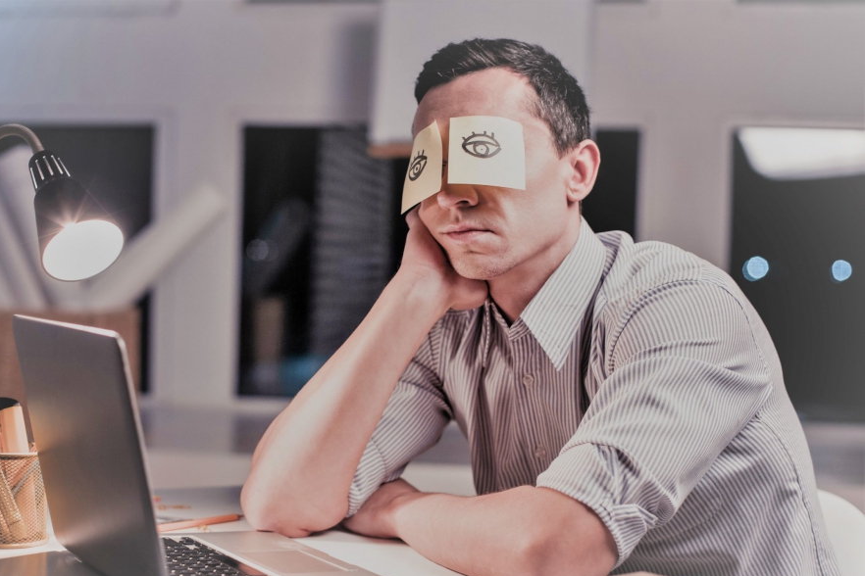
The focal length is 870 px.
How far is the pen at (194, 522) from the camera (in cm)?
111.3
